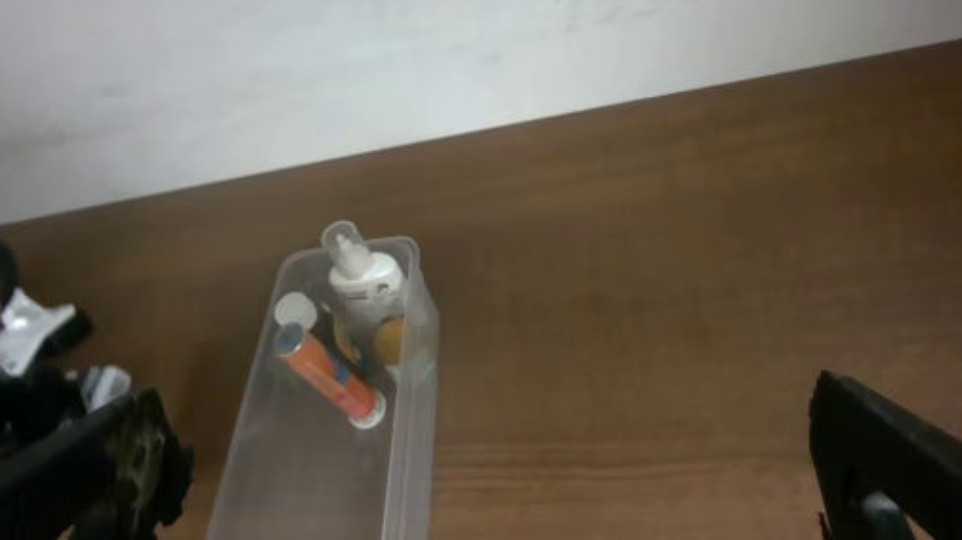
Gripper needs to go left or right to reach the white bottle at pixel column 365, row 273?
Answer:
left
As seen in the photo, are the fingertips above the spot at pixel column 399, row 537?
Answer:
yes
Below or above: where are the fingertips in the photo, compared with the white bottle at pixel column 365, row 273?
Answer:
below
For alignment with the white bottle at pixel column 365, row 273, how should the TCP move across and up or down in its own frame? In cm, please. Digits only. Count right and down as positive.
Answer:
[-8.6, 20.8]
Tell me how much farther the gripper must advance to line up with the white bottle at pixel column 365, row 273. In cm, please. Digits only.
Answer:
37.9
